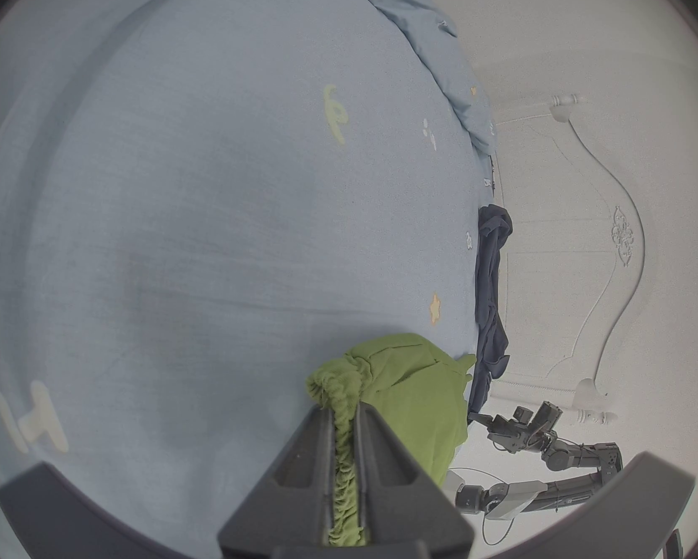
the point at <366, 355> z distance from camera ... 123 mm
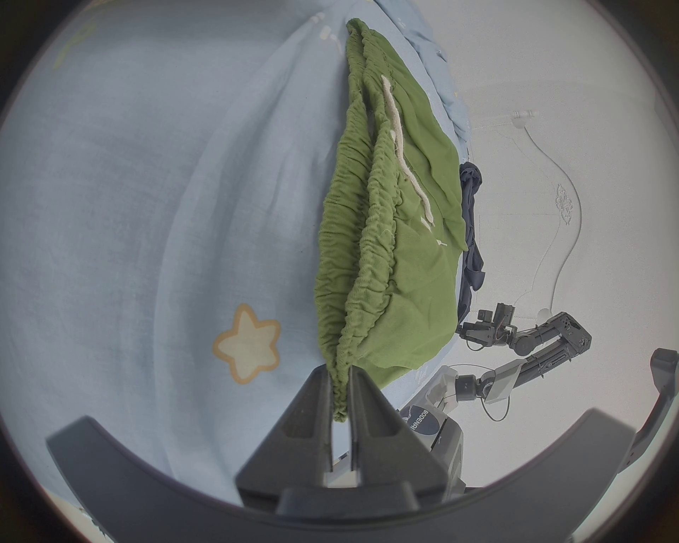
the point at <473, 147> z distance from camera ... 891 mm
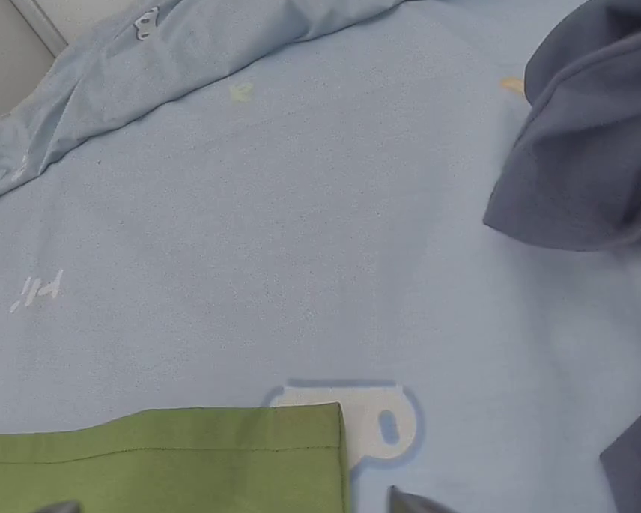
the point at <552, 114> z distance from camera ... 112 mm
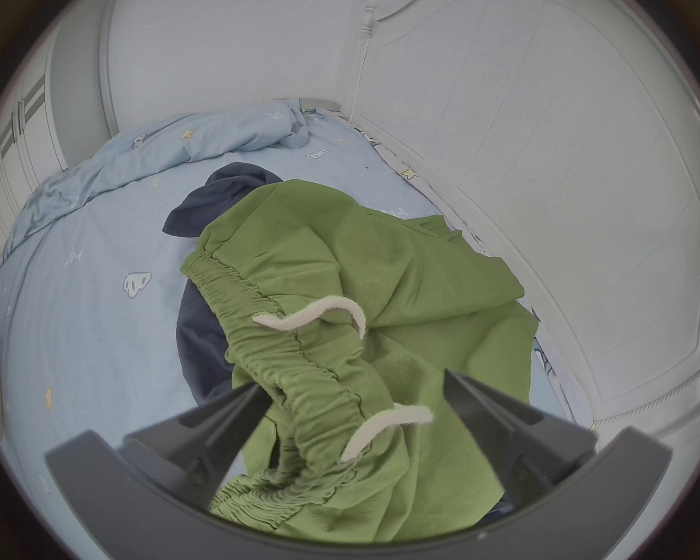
the point at <390, 277> z distance from camera ... 151 mm
